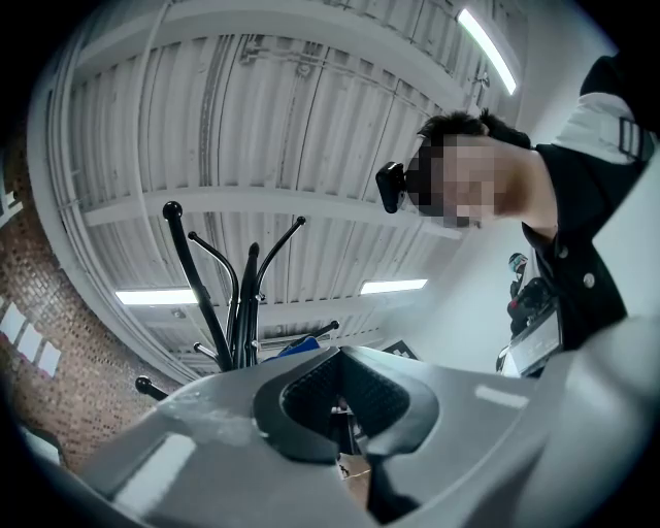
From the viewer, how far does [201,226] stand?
4.253ft

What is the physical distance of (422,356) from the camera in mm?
3162

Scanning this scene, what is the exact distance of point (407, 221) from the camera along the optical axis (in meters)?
1.799

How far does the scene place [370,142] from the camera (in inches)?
51.79

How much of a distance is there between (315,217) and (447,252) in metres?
2.569

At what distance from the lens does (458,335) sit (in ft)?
7.912

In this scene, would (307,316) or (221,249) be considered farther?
(307,316)

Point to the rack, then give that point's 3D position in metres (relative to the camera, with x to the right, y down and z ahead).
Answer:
(249,308), at (-0.153, 0.068, 0.246)

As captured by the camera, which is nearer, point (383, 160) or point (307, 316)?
point (383, 160)

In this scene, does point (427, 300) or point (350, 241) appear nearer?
point (350, 241)

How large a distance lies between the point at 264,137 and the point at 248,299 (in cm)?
150.7

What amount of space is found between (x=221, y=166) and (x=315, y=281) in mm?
1840

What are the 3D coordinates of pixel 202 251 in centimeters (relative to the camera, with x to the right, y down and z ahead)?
(-154.3, -21.9, 145.4)

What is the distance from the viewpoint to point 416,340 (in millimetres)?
3373

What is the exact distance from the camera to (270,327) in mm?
2726

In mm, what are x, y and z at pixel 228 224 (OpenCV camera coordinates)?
(-1141, -482, 1405)

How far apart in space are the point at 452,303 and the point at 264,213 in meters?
3.405

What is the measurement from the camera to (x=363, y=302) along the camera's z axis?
293.8 centimetres
